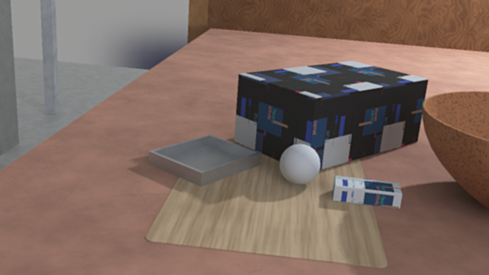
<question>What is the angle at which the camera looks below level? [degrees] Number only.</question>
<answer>18</answer>
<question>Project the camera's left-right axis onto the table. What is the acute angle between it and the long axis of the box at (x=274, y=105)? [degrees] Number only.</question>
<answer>41</answer>
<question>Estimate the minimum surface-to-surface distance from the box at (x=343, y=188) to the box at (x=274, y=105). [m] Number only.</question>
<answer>0.05</answer>
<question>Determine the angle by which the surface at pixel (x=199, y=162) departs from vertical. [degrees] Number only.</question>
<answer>90</answer>
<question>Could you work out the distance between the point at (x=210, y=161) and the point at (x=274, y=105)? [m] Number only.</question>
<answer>0.10</answer>
